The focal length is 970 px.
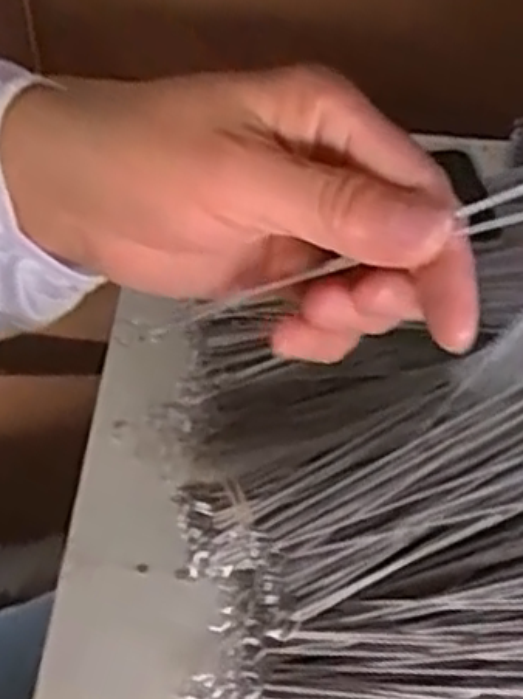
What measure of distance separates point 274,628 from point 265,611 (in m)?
0.012

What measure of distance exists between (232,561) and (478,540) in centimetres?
10.9

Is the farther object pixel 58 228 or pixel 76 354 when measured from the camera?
pixel 76 354

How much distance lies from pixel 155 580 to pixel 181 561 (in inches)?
0.61

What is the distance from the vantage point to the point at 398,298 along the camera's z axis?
0.822 feet

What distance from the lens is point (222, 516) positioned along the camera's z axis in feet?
1.412

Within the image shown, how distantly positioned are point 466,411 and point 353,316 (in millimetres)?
193

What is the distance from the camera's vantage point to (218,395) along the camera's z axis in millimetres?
500

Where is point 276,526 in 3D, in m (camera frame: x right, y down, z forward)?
(0.007, 0.078, 0.428)

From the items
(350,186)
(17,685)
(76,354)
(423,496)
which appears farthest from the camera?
(76,354)

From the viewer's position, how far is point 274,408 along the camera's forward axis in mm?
502

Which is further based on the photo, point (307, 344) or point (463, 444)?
point (463, 444)

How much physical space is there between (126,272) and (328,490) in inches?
7.33

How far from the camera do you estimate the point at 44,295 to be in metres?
0.322

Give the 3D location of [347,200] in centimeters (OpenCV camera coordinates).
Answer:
(2.1, -3.7, 24.0)

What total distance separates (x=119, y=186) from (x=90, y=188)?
0.035ft

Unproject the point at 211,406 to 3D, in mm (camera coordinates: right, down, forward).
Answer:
(-26, 30, 502)

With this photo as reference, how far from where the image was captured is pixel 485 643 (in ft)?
1.244

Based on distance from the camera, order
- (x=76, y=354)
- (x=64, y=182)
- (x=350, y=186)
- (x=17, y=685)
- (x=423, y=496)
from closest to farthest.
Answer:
1. (x=350, y=186)
2. (x=64, y=182)
3. (x=423, y=496)
4. (x=17, y=685)
5. (x=76, y=354)

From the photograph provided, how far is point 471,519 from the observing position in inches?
16.07

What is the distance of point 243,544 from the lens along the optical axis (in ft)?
1.398

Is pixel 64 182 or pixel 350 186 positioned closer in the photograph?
pixel 350 186

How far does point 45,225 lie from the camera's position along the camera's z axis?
28.3 centimetres
